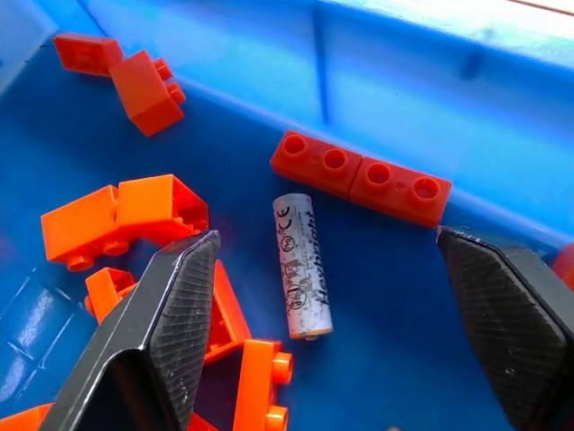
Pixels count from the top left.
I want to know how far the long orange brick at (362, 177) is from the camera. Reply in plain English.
Maybe 12.7 cm.
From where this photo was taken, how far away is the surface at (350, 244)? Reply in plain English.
Maybe 13.1 cm.
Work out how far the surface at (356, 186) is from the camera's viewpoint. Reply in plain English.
Around 12.7 cm.
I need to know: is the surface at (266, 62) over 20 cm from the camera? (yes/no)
no
